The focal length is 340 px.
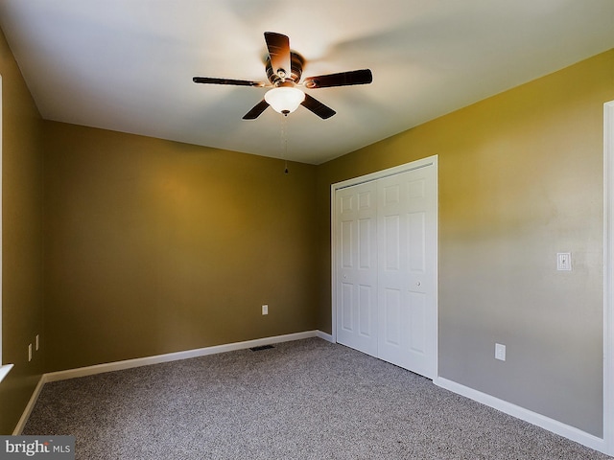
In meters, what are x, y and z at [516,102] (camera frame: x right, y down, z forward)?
(1.52, -0.93, 2.49)

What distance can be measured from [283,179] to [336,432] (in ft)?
9.86

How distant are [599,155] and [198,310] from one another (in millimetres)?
3683

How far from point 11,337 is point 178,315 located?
5.63 feet

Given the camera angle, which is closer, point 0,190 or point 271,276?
point 0,190

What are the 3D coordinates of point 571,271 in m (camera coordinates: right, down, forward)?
(1.67, 0.26, 2.18)

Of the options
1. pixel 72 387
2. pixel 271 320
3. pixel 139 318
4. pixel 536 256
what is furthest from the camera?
pixel 271 320

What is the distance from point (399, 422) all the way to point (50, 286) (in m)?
3.17

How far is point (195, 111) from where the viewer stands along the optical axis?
2.90 m

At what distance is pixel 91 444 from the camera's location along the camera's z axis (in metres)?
2.09

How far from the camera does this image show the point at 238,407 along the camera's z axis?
2.56m

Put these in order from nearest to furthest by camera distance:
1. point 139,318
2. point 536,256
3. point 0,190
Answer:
point 0,190, point 536,256, point 139,318

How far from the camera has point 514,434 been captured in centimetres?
220

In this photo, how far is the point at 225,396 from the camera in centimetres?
276

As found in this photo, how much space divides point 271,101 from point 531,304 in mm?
2197

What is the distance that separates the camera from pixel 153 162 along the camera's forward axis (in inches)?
141

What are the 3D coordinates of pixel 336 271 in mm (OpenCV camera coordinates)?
(370, 528, 4352)

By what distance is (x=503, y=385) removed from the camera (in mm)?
2514

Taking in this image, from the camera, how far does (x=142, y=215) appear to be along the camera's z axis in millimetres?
3533

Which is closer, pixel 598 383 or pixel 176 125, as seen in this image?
pixel 598 383

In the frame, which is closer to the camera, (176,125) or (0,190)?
(0,190)

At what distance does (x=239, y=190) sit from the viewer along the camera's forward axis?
13.5 ft

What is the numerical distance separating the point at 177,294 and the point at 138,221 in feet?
2.85
